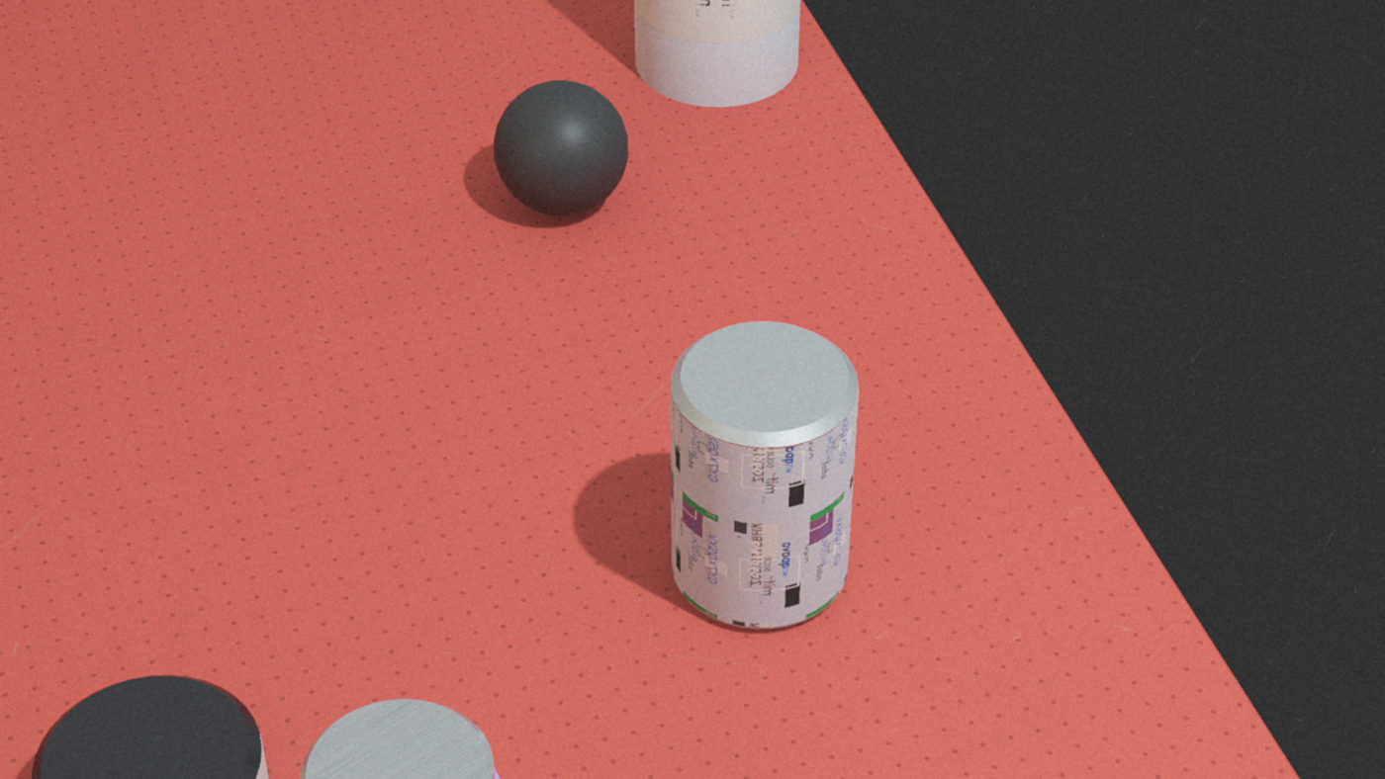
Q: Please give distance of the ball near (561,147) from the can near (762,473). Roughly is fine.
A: About 28 centimeters
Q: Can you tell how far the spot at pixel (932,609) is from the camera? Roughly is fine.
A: About 100 centimeters
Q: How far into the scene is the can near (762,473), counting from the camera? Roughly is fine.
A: About 93 centimeters
